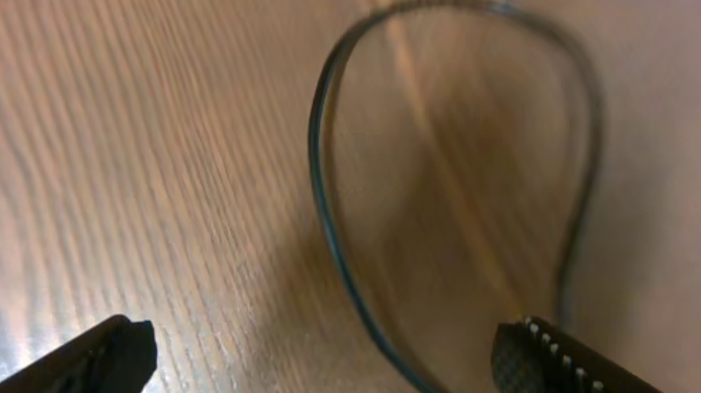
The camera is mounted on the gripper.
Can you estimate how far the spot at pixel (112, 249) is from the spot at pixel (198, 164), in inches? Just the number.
2
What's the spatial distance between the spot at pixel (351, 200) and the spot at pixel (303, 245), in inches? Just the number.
1
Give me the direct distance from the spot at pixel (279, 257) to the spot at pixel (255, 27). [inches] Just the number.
4
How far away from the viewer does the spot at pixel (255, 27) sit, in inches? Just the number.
8
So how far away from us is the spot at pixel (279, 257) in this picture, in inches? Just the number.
8
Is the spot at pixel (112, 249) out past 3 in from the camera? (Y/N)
Y
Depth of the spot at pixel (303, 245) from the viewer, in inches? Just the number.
8
